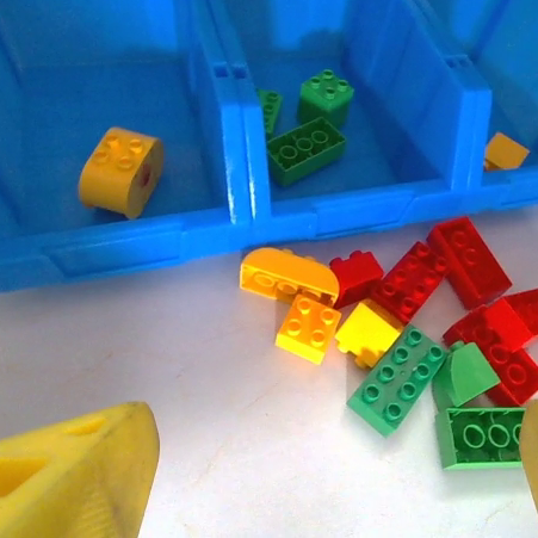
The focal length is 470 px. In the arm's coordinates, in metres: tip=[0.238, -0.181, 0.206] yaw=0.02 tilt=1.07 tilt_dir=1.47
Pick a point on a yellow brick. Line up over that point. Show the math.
Yellow brick: pixel (310, 323)
Where the gripper would land: (261, 520)
Error right in the image: about 0.020 m
Error up in the image: about 0.106 m
Image right, in the arm's axes = (cos(yaw), sin(yaw)) = (cos(0.02), sin(0.02)) = (1.000, 0.020)
Image up, in the arm's axes = (-sin(yaw), cos(yaw)) = (-0.020, 1.000)
Move = error right * image right + error up * image up = 0.020 * (1.000, 0.020) + 0.106 * (-0.020, 1.000) = (0.018, 0.106) m
New position = tip + move = (0.238, -0.181) + (0.018, 0.106) = (0.256, -0.075) m
Distance to move = sqrt(0.018^2 + 0.106^2) = 0.108 m
Lined up before moving (within 0.02 m)? 0.108 >= 0.02, so no
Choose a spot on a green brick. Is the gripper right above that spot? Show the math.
Green brick: pixel (395, 383)
Where the gripper would land: (261, 520)
Error right in the image: about 0.072 m
Error up in the image: about 0.072 m
Image right, in the arm's axes = (cos(yaw), sin(yaw)) = (cos(0.02), sin(0.02)) = (1.000, 0.020)
Image up, in the arm's axes = (-sin(yaw), cos(yaw)) = (-0.020, 1.000)
Move = error right * image right + error up * image up = 0.072 * (1.000, 0.020) + 0.072 * (-0.020, 1.000) = (0.071, 0.073) m
New position = tip + move = (0.238, -0.181) + (0.071, 0.073) = (0.309, -0.108) m
Distance to move = sqrt(0.071^2 + 0.073^2) = 0.102 m
Lined up (within 0.02 m)? 0.102 >= 0.02, so no
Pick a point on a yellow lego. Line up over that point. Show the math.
Yellow lego: pixel (122, 171)
Where the gripper would land: (261, 520)
Error right in the image: about -0.108 m
Error up in the image: about 0.188 m
Image right, in the arm's axes = (cos(yaw), sin(yaw)) = (cos(0.02), sin(0.02)) = (1.000, 0.020)
Image up, in the arm's axes = (-sin(yaw), cos(yaw)) = (-0.020, 1.000)
Move = error right * image right + error up * image up = -0.108 * (1.000, 0.020) + 0.188 * (-0.020, 1.000) = (-0.112, 0.186) m
New position = tip + move = (0.238, -0.181) + (-0.112, 0.186) = (0.126, 0.005) m
Distance to move = sqrt((-0.112)^2 + 0.186^2) = 0.217 m
Lined up before moving (within 0.02 m)? 0.217 >= 0.02, so no
